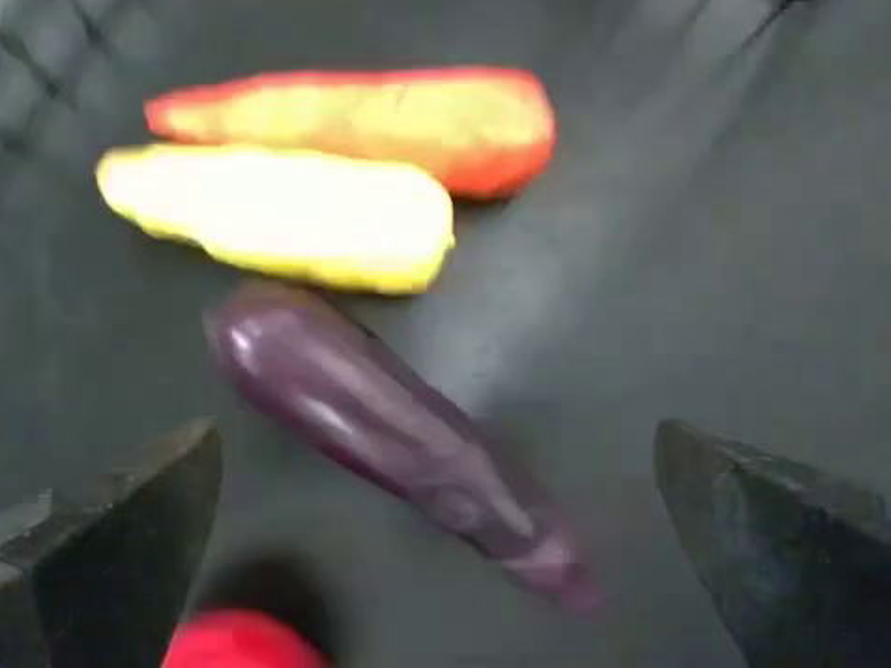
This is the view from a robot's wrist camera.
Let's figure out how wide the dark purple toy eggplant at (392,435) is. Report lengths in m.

Just about 0.036 meters.

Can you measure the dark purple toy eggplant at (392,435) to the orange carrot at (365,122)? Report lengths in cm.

Somewhere around 10.1 centimeters.

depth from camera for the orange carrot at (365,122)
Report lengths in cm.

The camera is 19.8 centimeters from the orange carrot at (365,122).

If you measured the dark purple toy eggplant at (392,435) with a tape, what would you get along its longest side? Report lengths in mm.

I'd guess 148 millimeters.

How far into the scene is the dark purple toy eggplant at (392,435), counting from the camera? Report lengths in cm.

18.1 centimeters from the camera.

